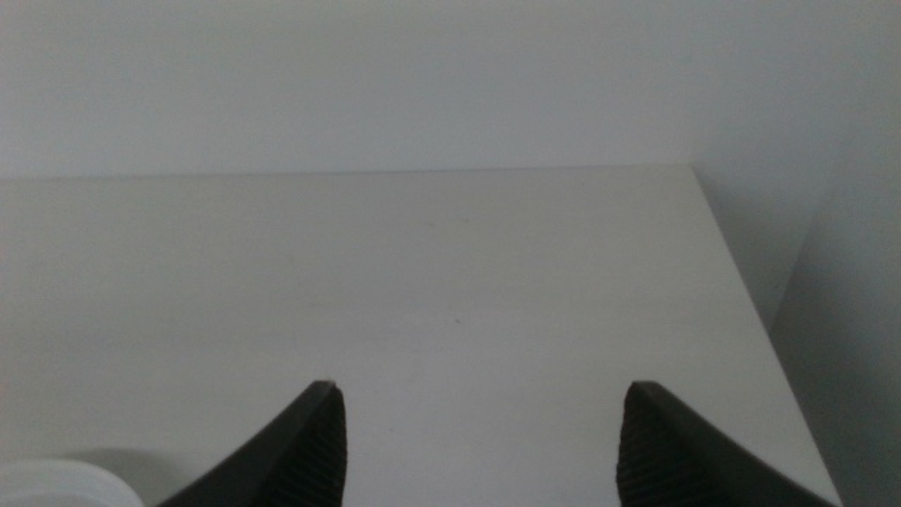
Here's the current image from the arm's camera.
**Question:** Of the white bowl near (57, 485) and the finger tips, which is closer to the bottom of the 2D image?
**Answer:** the white bowl near (57, 485)

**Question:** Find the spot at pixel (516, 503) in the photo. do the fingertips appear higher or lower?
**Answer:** higher

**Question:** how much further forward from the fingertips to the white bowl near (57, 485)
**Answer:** about 0.217 m

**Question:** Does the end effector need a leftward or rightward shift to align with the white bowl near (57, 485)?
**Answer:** left

